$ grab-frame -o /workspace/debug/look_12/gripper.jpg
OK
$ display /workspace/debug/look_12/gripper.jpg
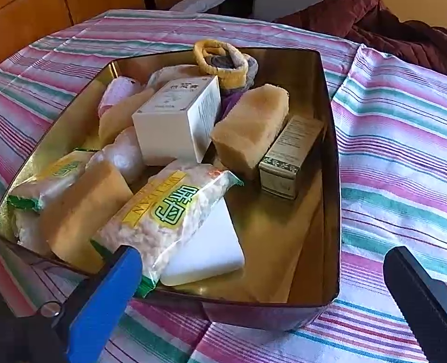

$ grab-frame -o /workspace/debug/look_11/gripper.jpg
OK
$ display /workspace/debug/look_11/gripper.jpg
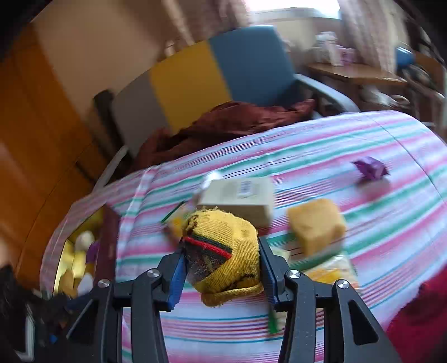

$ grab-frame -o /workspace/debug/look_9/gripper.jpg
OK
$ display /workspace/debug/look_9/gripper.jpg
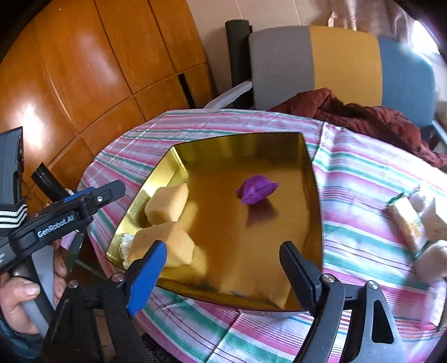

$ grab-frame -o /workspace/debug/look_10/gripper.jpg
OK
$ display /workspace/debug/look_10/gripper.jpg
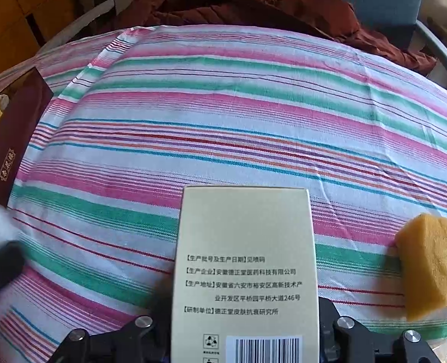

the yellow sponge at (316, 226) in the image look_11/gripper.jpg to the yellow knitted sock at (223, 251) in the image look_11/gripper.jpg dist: 13.5 cm.
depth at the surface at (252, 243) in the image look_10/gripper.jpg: 7.9 cm.
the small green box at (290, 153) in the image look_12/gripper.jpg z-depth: 22.4 cm.
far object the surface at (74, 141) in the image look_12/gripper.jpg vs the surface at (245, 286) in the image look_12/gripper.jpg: The surface at (74, 141) in the image look_12/gripper.jpg.
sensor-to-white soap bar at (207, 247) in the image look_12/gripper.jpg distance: 18.7 cm.
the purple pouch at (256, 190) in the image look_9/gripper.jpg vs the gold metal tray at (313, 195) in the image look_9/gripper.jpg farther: The purple pouch.
